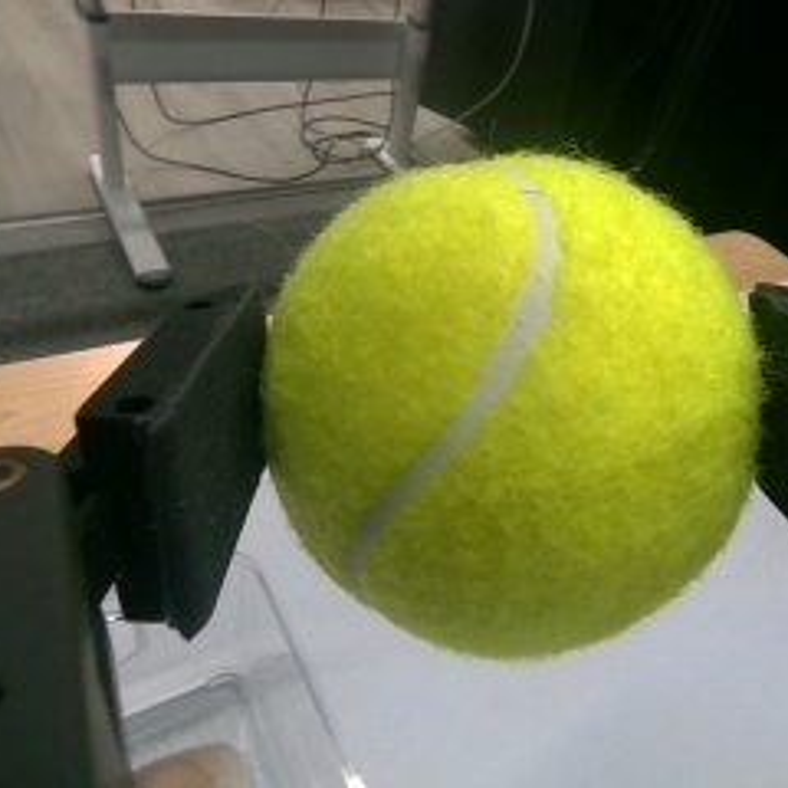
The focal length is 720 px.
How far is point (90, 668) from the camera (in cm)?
5.5
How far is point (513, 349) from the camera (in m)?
0.069
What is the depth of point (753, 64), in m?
1.324
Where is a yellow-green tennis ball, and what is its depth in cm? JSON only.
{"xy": [510, 379], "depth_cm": 6.9}
